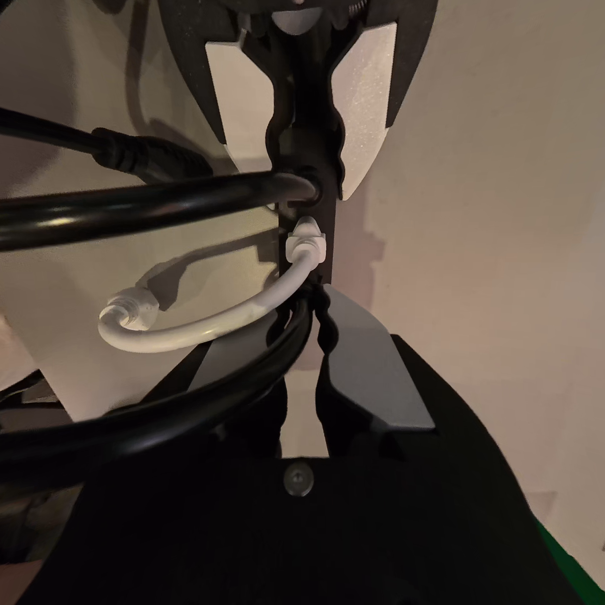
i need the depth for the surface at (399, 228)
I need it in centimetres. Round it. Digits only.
20
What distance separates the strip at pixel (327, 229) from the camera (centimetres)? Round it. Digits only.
17
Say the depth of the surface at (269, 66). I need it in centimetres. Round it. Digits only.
11
